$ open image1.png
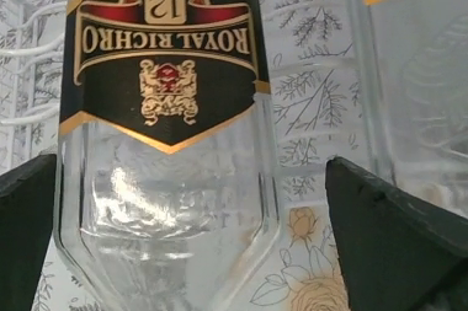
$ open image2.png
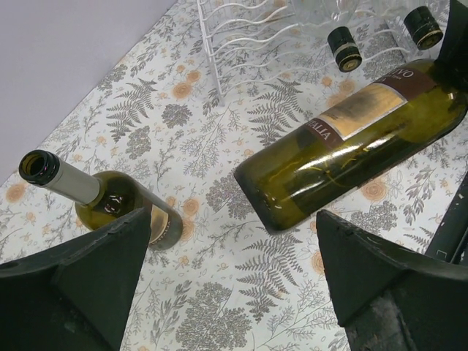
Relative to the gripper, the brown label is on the right.
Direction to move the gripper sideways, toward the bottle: right.
